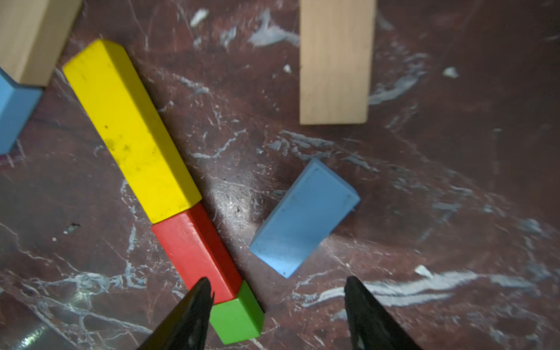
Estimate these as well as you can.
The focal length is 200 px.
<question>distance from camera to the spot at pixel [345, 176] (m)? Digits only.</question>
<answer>0.112</answer>
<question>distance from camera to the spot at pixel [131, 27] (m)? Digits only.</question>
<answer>0.106</answer>
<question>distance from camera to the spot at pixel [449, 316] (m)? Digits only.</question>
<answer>0.127</answer>
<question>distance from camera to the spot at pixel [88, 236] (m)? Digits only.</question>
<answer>0.151</answer>
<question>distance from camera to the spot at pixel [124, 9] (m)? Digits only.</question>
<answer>0.104</answer>
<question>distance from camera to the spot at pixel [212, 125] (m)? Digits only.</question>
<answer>0.115</answer>
